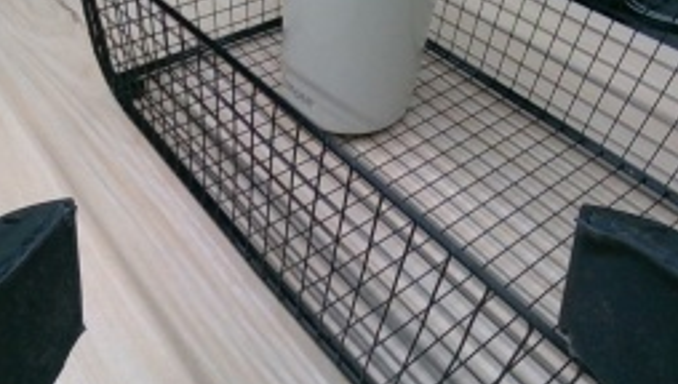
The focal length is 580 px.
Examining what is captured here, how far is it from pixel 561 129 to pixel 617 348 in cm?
29.6

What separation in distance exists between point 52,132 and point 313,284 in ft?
0.602

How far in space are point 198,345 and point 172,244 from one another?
0.057 m

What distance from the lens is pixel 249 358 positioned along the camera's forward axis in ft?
0.784

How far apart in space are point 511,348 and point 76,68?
1.009 feet

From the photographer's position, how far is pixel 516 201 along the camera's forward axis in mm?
319

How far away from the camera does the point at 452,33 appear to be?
42.8cm

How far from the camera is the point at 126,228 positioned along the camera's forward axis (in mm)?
280

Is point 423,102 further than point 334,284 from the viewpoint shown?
Yes

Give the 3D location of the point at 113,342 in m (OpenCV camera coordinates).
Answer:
(-0.095, 0.064, 0.236)

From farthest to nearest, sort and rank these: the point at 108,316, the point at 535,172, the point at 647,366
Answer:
the point at 535,172 > the point at 108,316 > the point at 647,366

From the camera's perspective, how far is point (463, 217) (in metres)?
0.306

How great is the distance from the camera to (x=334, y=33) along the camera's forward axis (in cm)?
28.6

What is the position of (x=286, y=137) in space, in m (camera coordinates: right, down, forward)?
(-0.031, -0.032, 0.336)

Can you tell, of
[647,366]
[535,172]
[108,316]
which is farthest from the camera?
[535,172]

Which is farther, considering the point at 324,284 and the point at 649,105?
the point at 649,105

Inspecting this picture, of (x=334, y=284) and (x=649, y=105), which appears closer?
(x=334, y=284)

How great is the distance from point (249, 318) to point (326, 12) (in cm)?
14.8

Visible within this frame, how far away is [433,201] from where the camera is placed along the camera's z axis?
0.313 metres

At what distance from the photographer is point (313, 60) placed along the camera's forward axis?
30.3 centimetres

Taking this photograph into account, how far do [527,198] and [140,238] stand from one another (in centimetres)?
20.2

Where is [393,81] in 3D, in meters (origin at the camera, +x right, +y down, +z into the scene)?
(0.028, -0.059, 0.316)

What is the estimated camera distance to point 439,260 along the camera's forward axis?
28.6cm
